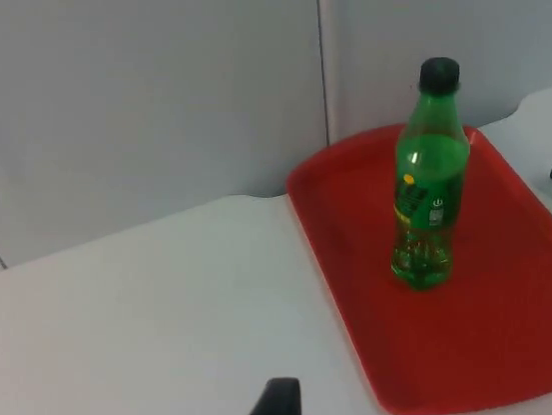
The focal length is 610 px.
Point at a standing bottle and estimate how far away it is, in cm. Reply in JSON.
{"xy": [427, 190], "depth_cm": 51.1}
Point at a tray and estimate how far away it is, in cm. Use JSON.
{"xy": [513, 320], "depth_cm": 59.0}
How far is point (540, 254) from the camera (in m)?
0.644
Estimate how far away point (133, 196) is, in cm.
67.5
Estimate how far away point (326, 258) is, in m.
0.647
